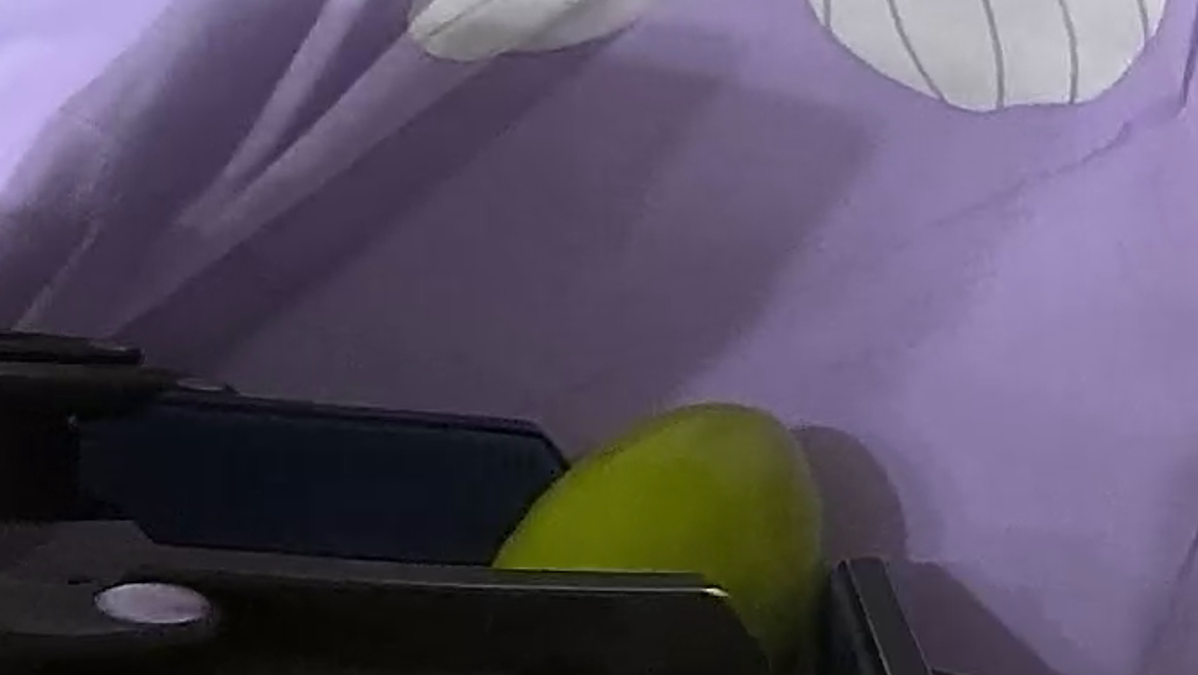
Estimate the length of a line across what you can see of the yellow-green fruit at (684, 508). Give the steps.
True size ≈ 2.7 cm
Opposite edges: (569, 467), (822, 559)
Apparent size = √((822 − 569)² + (559 − 467)²) = 269 px
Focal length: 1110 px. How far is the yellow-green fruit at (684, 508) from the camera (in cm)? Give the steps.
Depth = focal length × true size ÷ apparent size = 1110 × 2.7 ÷ 269 = 11.1 cm
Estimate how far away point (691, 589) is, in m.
0.083
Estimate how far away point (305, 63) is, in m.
0.186
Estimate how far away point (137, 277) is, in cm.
17.1
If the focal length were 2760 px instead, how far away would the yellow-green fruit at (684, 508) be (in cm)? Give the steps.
Depth = focal length × true size ÷ apparent size = 2760 × 2.7 ÷ 269 = 27.7 cm
